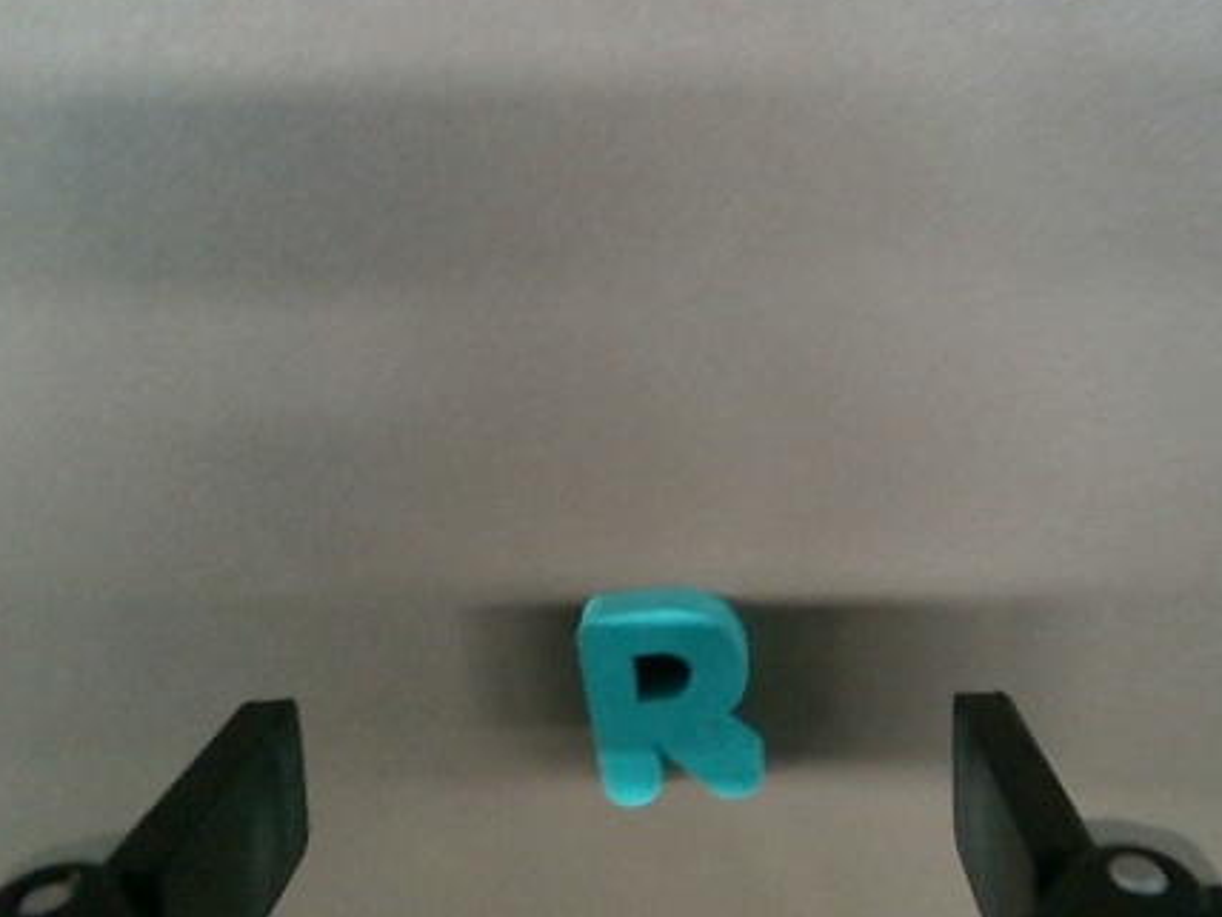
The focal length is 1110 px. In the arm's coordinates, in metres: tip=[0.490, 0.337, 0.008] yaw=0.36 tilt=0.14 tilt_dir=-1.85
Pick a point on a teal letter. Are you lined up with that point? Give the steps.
Teal letter: pixel (660, 652)
Going straight down, the gripper lands at: (634, 688)
Error right in the picture ≈ 0.004 m
Error up in the picture ≈ 0.004 m
Picture right, in the arm's axes = (cos(yaw), sin(yaw)) = (cos(0.36), sin(0.36)) = (0.936, 0.352)
Picture up, in the arm's axes = (-sin(yaw), cos(yaw)) = (-0.352, 0.936)
Move = error right · picture right + error up · picture up = 0.004 · (0.936, 0.352) + 0.004 · (-0.352, 0.936) = (0.002, 0.005) m
Target = tip + move = (0.490, 0.337) + (0.002, 0.005) = (0.492, 0.342) m
Distance to move = √(0.002² + 0.005²) = 0.005 m
Lined up (within 0.02 m)? 0.005 < 0.02, so yes
